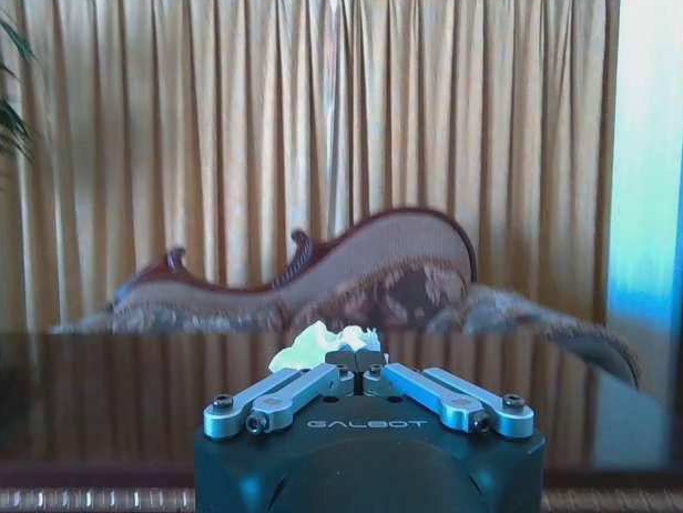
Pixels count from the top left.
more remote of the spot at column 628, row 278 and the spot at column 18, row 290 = spot at column 18, row 290
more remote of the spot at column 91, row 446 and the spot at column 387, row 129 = spot at column 387, row 129
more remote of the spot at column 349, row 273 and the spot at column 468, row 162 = spot at column 468, row 162
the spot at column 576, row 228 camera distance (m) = 2.57
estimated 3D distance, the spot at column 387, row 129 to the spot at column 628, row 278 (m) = 1.44
